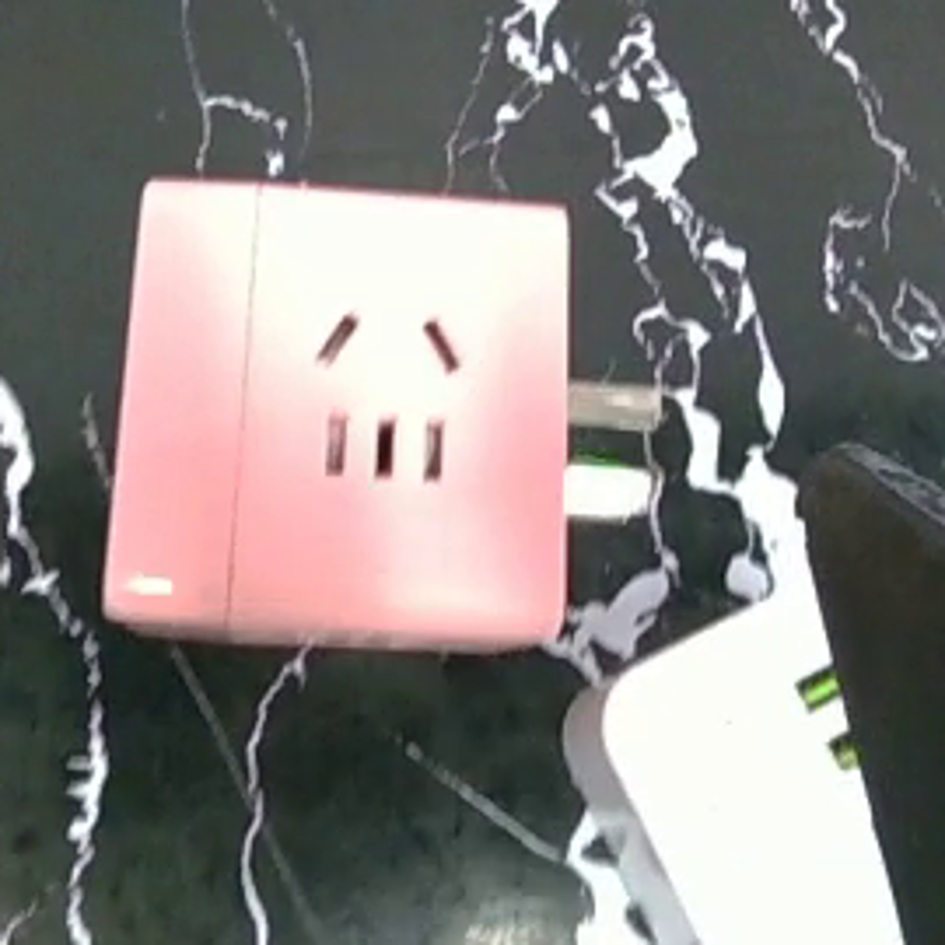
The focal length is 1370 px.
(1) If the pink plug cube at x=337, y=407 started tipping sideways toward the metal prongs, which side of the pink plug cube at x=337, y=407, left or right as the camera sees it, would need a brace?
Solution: right
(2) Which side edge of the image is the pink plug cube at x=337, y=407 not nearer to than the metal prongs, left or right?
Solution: right
